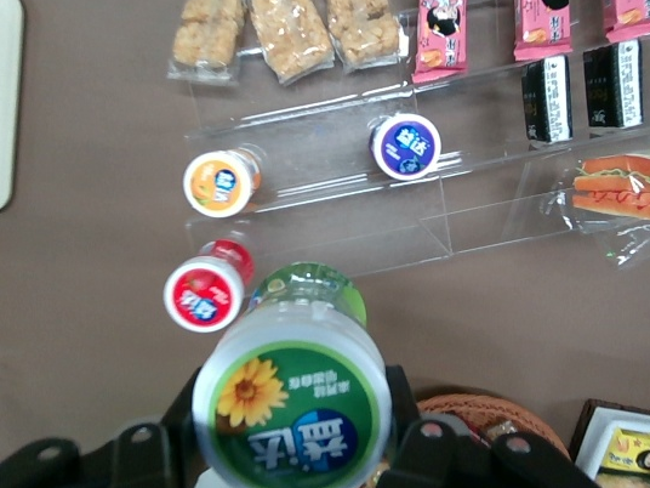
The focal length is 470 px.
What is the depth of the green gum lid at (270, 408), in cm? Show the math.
True size ≈ 5.2 cm
Opposite edges: (193, 415), (390, 399)
Apparent size = √((390 - 193)² + (415 - 399)²) = 198 px
Depth = focal length × true size / apparent size = 470 × 5.2 / 198 = 12.3 cm
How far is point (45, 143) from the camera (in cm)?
54.9
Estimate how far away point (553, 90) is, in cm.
40.5
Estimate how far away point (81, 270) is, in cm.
57.7
